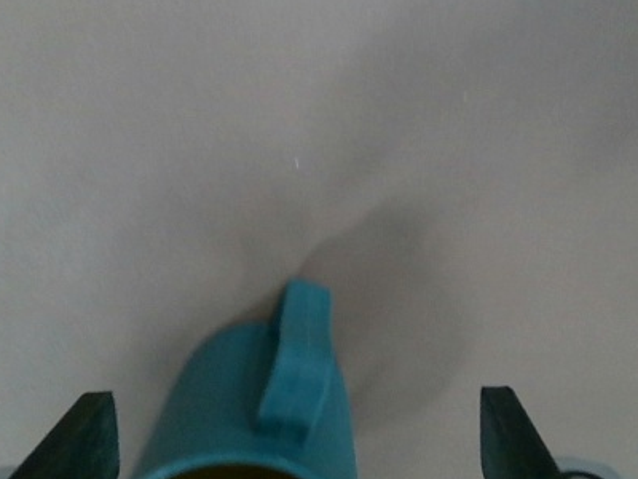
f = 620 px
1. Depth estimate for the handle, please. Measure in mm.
176
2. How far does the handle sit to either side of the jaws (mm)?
2 to the left
